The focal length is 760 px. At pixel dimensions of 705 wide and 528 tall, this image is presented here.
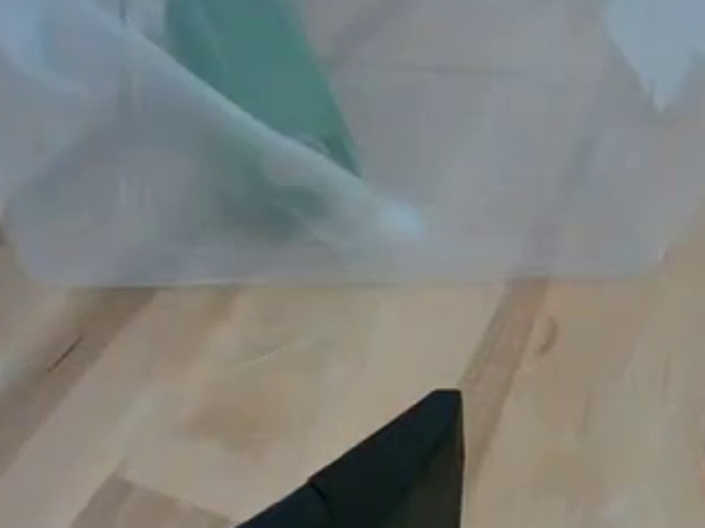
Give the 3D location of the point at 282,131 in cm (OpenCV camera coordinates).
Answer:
(-1.7, -3.4, 20.3)

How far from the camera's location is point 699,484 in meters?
0.193

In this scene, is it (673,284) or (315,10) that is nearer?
(315,10)

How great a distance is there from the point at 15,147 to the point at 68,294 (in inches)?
1.88

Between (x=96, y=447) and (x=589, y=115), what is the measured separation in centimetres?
15.2

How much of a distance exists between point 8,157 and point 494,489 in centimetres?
14.7

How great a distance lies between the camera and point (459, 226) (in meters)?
0.230

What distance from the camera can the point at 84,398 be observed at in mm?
207

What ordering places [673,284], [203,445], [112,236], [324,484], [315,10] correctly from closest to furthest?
[324,484]
[315,10]
[203,445]
[112,236]
[673,284]

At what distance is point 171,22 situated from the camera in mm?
179

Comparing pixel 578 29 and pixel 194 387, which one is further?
pixel 194 387

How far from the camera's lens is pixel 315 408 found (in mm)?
207

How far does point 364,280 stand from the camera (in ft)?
0.788

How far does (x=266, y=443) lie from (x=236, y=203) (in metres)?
0.067

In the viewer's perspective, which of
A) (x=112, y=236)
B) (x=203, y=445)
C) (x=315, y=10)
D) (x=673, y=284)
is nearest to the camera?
(x=315, y=10)

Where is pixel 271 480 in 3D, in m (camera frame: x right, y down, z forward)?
(-0.019, 0.054, 0.191)

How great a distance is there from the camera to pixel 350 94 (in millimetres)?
195

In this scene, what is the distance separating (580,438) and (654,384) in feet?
0.111

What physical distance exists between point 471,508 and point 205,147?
0.376 ft

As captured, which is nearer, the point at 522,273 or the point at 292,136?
the point at 292,136

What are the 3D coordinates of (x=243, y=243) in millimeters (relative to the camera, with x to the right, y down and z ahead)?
(-31, -6, 231)

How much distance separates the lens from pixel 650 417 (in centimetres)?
20.8

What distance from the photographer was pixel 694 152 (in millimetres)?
208
